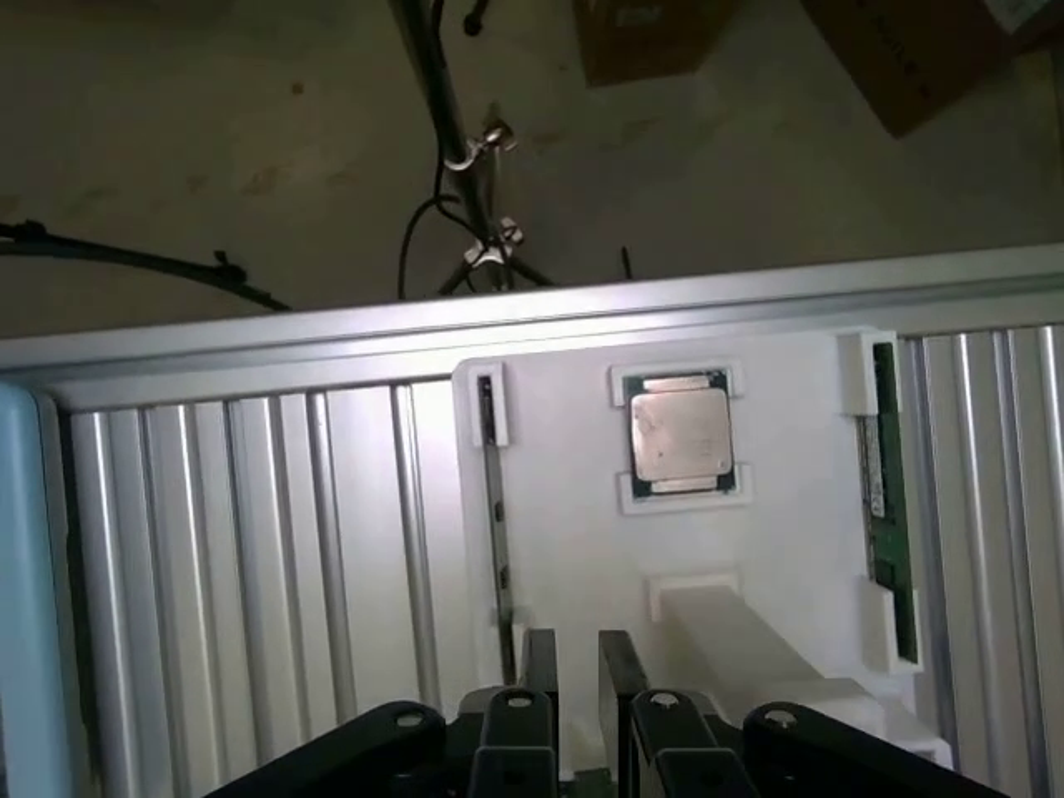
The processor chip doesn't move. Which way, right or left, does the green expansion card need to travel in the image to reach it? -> Left.
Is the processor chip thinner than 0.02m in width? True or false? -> False.
